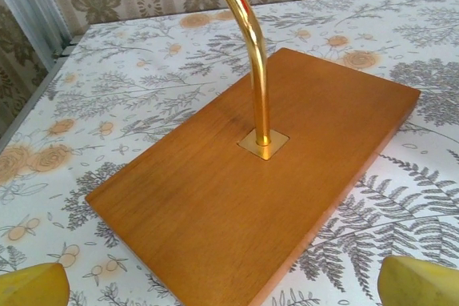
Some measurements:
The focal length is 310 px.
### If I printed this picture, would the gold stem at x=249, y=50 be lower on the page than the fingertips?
no

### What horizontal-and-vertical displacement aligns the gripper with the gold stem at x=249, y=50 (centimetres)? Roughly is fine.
2 cm to the right / 5 cm up

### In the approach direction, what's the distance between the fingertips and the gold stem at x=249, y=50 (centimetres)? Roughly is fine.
10 cm

